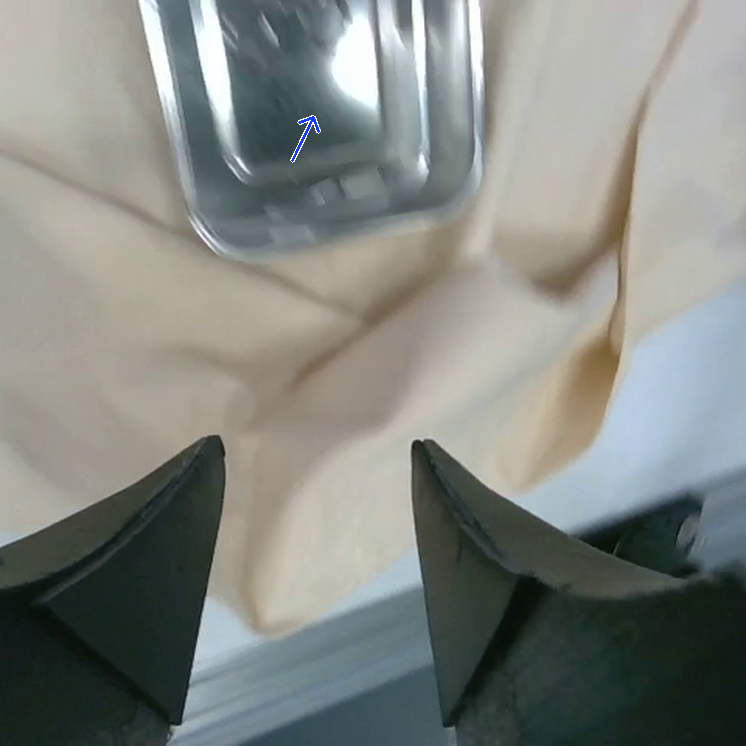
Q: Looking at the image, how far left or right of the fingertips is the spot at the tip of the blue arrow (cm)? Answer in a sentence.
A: Measured left/right from the fingertips, the spot at the tip of the blue arrow sits 1.2 cm to the left.
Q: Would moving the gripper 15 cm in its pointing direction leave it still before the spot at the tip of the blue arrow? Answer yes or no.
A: Yes
